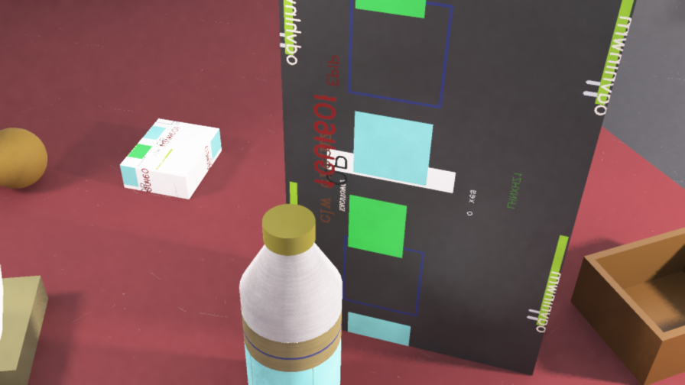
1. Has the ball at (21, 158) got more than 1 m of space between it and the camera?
no
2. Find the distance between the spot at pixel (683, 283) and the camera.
0.625 m
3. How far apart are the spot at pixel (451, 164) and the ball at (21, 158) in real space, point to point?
0.419 m
